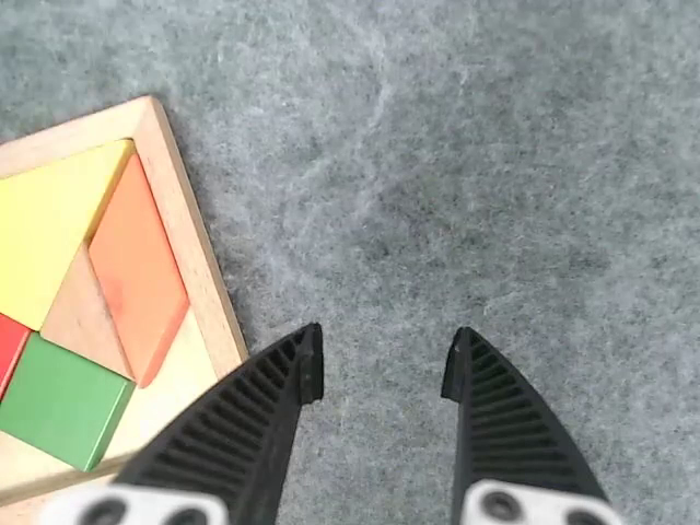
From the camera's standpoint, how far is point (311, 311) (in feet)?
0.565

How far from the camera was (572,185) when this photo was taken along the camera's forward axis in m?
0.166

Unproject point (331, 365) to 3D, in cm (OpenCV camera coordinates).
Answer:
(-0.4, 3.8, 17.4)

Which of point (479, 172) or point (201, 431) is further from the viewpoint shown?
point (479, 172)

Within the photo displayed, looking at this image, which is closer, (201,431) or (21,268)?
(201,431)

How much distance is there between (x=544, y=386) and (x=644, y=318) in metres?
0.041

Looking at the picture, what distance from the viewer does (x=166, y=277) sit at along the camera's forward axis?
6.57 inches

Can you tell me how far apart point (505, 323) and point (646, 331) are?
0.048 m

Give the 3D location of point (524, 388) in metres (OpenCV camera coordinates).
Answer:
(0.038, 0.028, 0.105)

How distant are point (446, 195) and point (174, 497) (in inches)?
4.92

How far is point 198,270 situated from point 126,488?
9.7 centimetres

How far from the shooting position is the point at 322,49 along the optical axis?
0.539ft

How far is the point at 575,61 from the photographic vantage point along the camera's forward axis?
0.162 meters

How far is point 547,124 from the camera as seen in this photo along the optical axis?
16.4 cm

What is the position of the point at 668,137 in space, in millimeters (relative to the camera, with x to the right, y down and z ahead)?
(107, -39, 164)

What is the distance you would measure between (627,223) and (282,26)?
13.2 centimetres

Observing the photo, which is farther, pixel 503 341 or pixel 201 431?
pixel 503 341

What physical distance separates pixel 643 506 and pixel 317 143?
170 mm

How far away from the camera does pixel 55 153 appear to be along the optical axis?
16.3cm

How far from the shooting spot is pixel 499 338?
0.561 ft

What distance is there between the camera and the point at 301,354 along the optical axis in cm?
11.2
